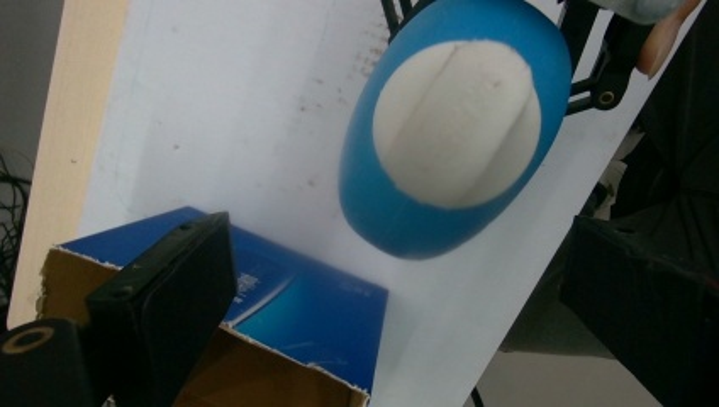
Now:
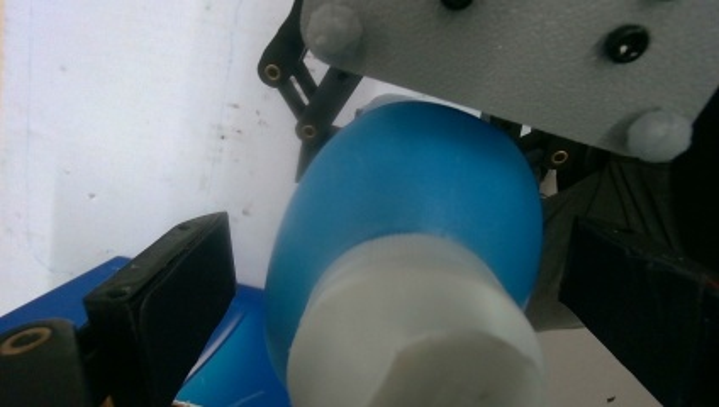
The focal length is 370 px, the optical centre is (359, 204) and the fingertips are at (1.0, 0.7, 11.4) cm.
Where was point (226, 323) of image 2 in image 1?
[279, 279]
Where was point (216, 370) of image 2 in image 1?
[271, 316]
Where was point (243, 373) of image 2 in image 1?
[295, 324]
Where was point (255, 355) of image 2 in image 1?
[304, 312]
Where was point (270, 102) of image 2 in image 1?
[352, 81]
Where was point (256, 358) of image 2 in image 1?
[305, 315]
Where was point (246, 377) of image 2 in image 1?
[298, 328]
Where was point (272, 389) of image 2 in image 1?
[323, 343]
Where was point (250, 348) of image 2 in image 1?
[300, 305]
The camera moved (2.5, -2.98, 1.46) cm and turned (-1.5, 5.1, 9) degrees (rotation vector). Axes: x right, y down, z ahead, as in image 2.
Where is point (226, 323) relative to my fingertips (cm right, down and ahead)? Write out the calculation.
Same point in image 1: (279, 279)
Lens distortion: small
Corrected for the turn = (279, 279) rotated by (1.5, -5.1, -9) degrees = (257, 285)
Shift in y = 285 - 323 = -38 px
Pixels from centre = 285 - 204 = 81 px
Depth = (focal length * move down - pixels from centre * move ahead) / shift = (370 * (-2.98) - 81 * 1.46) / (-38) = (-1102.6 - 118.26) / (-38) = -1220.86 / (-38) = 32.1 cm
Right of the camera ≈ -11.7 cm
Down from the camera ≈ 10.4 cm
Offset = (right, down, depth) - fingertips = (-11.7, 10.4, 32.1) - (1.0, 0.7, 11.4) = (-12.7, 9.7, 20.7) cm
Between the fingers? no
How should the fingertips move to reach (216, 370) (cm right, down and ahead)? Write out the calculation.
Same point in image 1: (271, 316)
Lens distortion: small
Corrected for the turn = (271, 316) rotated by (1.5, -5.1, -9) degrees = (255, 323)
Shift in y = 323 - 370 = -47 px
Pixels from centre = 323 - 204 = 119 px
Depth = (focal length * move down - pixels from centre * move ahead) / shift = (370 * (-2.98) - 119 * 1.46) / (-47) = (-1102.6 - 173.74) / (-47) = -1276.34 / (-47) = 27.2 cm
Right of the camera ≈ -10.7 cm
Down from the camera ≈ 12.4 cm
Offset = (right, down, depth) - fingertips = (-10.7, 12.4, 27.2) - (1.0, 0.7, 11.4) = (-11.7, 11.7, 15.8) cm
Between the fingers? no
